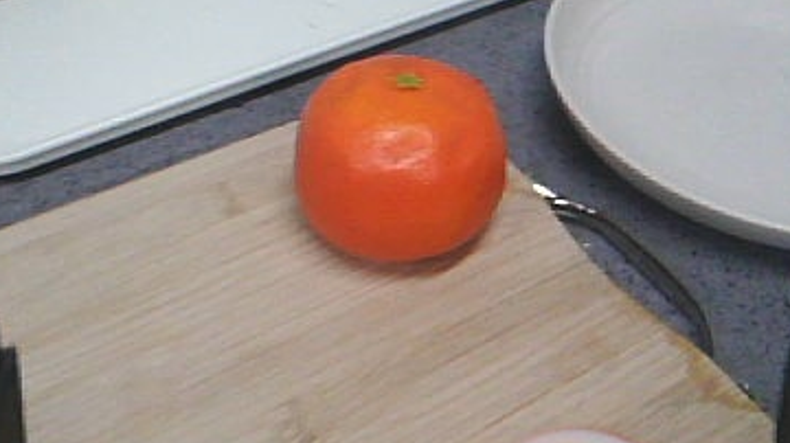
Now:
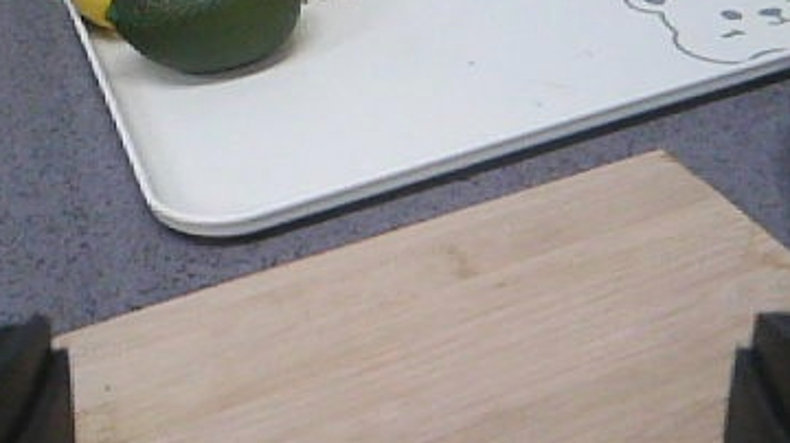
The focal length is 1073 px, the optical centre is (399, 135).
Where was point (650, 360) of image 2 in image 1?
[397, 292]
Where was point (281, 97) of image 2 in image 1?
[51, 20]
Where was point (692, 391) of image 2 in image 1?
[431, 319]
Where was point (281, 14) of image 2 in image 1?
out of view
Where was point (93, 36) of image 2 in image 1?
out of view
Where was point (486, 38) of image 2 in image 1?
out of view
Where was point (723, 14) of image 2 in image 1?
out of view
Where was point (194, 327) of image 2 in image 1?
out of view
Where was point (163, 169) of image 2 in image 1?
out of view
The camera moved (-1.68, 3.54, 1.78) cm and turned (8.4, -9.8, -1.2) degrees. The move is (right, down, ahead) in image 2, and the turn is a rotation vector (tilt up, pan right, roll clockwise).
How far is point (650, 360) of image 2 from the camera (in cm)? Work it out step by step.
Same point in image 1: (397, 292)
Lens distortion: small
With the camera's turn undone = (397, 292) rotated by (-8.4, 9.8, 1.2) degrees = (580, 463)
Disparity in y = 463 - 360 = 103 px
Pixels from centre = 463 - 135 = 328 px
Depth = (focal length * move down - pixels from centre * move ahead) / disparity = (1073 * 3.54 - 328 * 1.78) / 103 = (3798.42 - 583.84) / 103 = 3214.58 / 103 = 31.2 cm
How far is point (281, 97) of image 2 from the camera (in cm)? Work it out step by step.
Same point in image 1: (51, 20)
Lens distortion: small
With the camera's turn undone = (51, 20) rotated by (-8.4, 9.8, 1.2) degrees = (247, 174)
Disparity in y = 174 - 97 = 77 px
Pixels from centre = 174 - 135 = 39 px
Depth = (focal length * move down - pixels from centre * move ahead) / disparity = (1073 * 3.54 - 39 * 1.78) / 77 = (3798.42 - 69.42) / 77 = 3729 / 77 = 48.4 cm
